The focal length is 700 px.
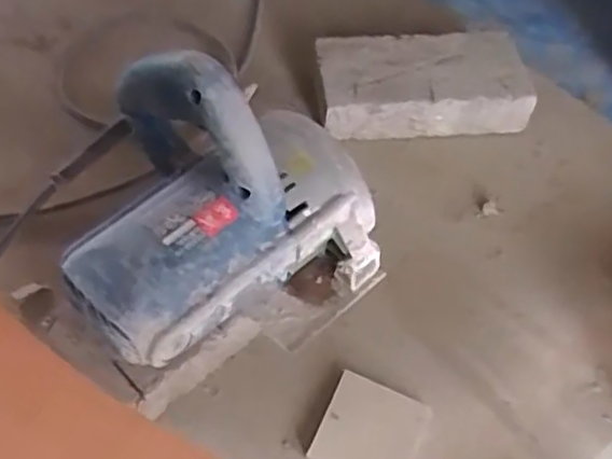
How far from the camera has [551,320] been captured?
0.57 m

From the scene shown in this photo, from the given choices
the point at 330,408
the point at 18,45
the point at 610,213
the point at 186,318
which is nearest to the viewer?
the point at 186,318

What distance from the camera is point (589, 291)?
1.937ft

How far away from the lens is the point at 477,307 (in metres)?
0.56

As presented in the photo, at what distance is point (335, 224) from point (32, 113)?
13.00 inches

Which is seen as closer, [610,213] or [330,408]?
[330,408]

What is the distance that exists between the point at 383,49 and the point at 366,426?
36.1 cm

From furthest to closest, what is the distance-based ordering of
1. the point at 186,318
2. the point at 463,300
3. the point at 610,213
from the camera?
1. the point at 610,213
2. the point at 463,300
3. the point at 186,318

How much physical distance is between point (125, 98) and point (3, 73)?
0.903ft

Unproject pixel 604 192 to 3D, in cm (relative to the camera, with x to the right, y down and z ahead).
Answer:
(27.7, -3.4, 66.1)

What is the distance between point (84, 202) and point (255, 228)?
0.701 feet

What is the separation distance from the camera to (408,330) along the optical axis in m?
0.54

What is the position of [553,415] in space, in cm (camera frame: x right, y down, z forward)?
(18.4, 13.8, 52.9)

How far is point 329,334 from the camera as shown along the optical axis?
0.54 metres

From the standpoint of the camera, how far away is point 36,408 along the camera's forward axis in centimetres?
23.9

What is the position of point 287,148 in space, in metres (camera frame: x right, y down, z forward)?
(-0.013, -0.056, 0.487)

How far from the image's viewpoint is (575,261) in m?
0.60

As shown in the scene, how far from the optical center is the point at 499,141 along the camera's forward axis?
68.3 cm

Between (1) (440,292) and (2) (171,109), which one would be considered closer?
(2) (171,109)

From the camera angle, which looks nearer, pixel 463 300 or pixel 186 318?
pixel 186 318

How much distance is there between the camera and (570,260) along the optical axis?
0.61 m

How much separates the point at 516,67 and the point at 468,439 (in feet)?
1.17
